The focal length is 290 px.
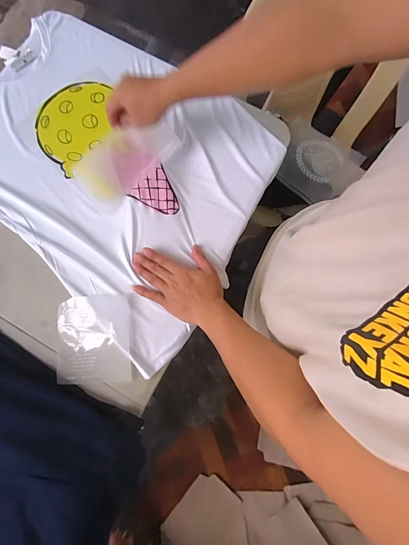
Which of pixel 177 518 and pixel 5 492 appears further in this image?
pixel 177 518

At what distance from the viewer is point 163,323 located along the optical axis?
52.6cm

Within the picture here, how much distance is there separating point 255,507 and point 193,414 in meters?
0.417

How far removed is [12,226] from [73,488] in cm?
43.6

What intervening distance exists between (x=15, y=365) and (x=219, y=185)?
485 millimetres

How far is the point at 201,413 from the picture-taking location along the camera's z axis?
51.43 inches

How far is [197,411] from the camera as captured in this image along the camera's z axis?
1.306 meters

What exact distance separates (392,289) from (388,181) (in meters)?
0.121

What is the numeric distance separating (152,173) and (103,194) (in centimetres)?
10.4

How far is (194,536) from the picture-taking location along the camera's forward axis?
1212 mm

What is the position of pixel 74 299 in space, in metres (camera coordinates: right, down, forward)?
(-0.236, 0.046, 0.508)

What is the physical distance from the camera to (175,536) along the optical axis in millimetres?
1190

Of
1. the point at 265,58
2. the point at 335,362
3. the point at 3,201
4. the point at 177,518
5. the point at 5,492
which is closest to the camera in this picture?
the point at 335,362

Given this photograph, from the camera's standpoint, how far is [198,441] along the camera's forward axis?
128.1 cm

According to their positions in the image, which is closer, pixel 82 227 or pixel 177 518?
pixel 82 227

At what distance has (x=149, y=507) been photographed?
1.151 m

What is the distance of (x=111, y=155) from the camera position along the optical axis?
0.551m

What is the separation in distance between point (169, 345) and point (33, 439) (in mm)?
246

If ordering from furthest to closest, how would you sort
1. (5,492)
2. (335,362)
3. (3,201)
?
(3,201), (5,492), (335,362)

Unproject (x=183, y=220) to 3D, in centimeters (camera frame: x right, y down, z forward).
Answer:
(-4.3, -10.2, 55.2)

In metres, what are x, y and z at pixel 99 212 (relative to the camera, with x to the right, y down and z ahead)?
(-0.204, -0.116, 0.533)

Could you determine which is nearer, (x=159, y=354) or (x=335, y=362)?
(x=335, y=362)

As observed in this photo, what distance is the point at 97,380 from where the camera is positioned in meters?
0.499
